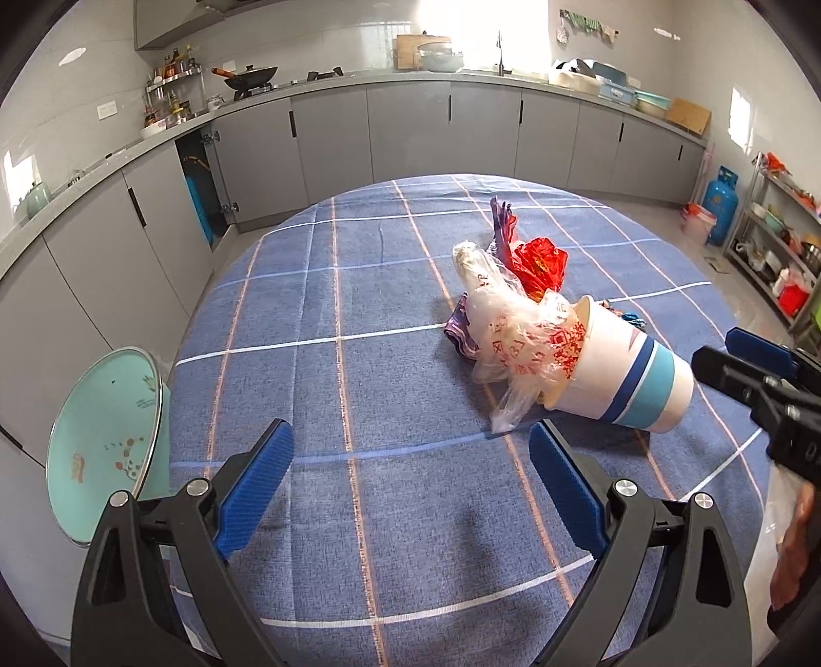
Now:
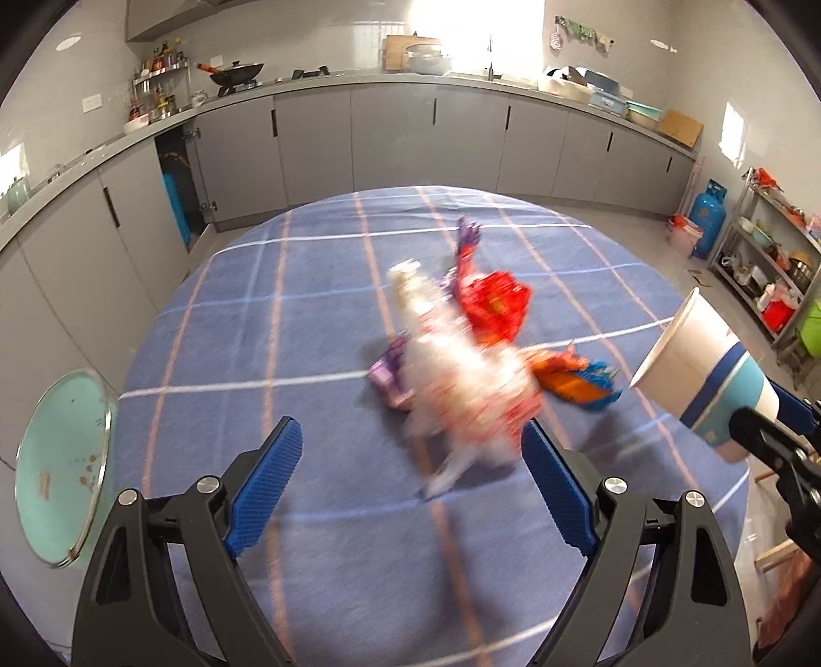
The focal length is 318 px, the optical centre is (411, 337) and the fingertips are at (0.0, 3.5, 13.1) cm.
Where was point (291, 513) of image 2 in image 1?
[372, 450]
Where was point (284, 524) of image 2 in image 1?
[366, 461]
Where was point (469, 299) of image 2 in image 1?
[515, 262]
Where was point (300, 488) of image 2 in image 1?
[379, 427]
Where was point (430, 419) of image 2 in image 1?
[493, 364]
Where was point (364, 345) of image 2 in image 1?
[424, 305]
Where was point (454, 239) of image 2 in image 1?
[490, 218]
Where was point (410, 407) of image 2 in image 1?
[476, 354]
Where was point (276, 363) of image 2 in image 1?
[342, 322]
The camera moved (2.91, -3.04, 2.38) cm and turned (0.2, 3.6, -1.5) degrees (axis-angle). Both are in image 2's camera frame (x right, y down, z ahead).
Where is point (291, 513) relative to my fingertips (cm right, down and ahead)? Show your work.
In image 1: (372, 450)
Lens distortion: too large to triangulate
Depth by eye ≈ 14.1 cm
Right of the camera ≈ -6.3 cm
Down from the camera ≈ 9.3 cm
Offset = (right, down, depth) - fingertips = (-6.3, 9.3, 14.1) - (0.0, 3.5, 13.1) = (-6.3, 5.8, 1.0) cm
Would the fingertips close on that exact spot? no
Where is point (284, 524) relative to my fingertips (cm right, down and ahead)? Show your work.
In image 1: (366, 461)
Lens distortion: too large to triangulate
Depth by eye ≈ 13.6 cm
Right of the camera ≈ -6.7 cm
Down from the camera ≈ 9.8 cm
Offset = (right, down, depth) - fingertips = (-6.7, 9.8, 13.6) - (0.0, 3.5, 13.1) = (-6.7, 6.3, 0.5) cm
Would the fingertips close on that exact spot? no
